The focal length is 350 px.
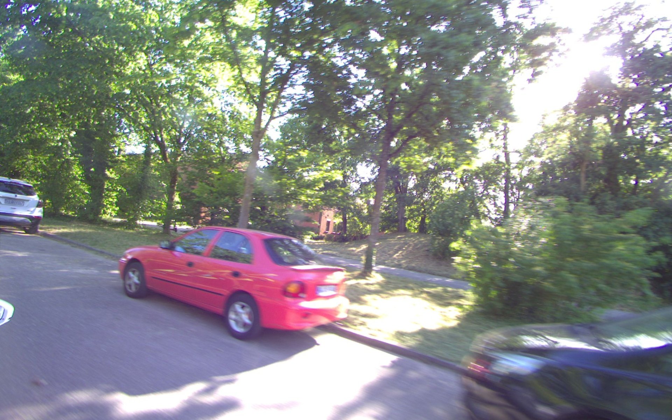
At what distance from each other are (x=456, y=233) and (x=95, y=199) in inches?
687

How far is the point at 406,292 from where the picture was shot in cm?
963

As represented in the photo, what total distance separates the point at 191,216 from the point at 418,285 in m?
9.47

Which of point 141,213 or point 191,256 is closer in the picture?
point 191,256

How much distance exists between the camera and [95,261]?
8451 mm

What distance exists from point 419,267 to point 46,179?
1811cm

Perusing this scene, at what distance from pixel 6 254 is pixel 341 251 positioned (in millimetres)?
16891

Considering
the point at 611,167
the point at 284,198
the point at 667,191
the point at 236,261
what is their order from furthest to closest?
the point at 611,167
the point at 667,191
the point at 284,198
the point at 236,261

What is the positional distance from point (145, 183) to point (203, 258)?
14582mm

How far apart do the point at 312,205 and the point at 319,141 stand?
3436mm

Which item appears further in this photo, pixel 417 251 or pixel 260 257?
pixel 417 251

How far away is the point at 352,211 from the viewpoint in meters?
27.7

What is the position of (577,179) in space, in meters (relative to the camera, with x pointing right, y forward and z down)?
(11.84, 17.04, -1.90)

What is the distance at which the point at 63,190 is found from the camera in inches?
639

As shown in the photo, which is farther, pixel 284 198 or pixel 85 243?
pixel 284 198

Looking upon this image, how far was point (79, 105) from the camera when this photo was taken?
12.0 meters

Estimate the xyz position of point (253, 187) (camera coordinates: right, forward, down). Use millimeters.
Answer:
(-2435, 10003, -878)

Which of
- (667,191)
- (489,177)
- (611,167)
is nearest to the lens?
(667,191)

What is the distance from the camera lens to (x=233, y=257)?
506cm

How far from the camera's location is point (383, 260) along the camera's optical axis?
1926cm

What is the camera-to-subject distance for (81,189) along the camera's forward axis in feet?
57.8

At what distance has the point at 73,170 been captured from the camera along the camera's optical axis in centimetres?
2047

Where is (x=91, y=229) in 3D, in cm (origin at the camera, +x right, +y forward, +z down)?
(-1028, 1443, 40)
